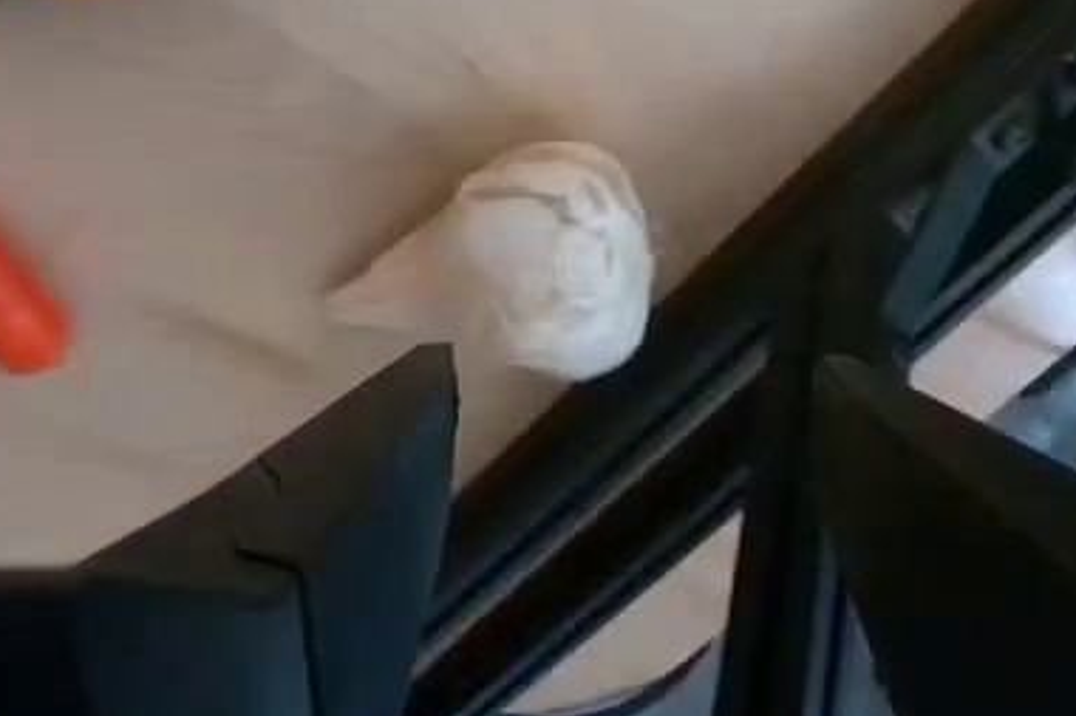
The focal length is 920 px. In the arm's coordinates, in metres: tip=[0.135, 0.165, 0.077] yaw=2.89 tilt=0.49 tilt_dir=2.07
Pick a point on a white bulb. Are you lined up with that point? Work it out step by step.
White bulb: at (528, 256)
Going straight down, the gripper lands at: (458, 43)
Offset right in the picture ≈ 0.003 m
Offset up in the picture ≈ -0.026 m
Picture right, in the arm's axes = (cos(yaw), sin(yaw)) = (cos(2.89), sin(2.89)) = (-0.969, 0.249)
Picture up, in the arm's axes = (-sin(yaw), cos(yaw)) = (-0.249, -0.969)
Move = offset right × picture right + offset up × picture up = 0.003 × (-0.969, 0.249) + (-0.026) × (-0.249, -0.969) = (0.004, 0.026) m
Target = tip + move = (0.135, 0.165) + (0.004, 0.026) = (0.139, 0.191) m
Distance to move = √(0.004² + 0.026²) = 0.026 m
Lined up (within 0.02 m)? 0.026 ≥ 0.02, so no
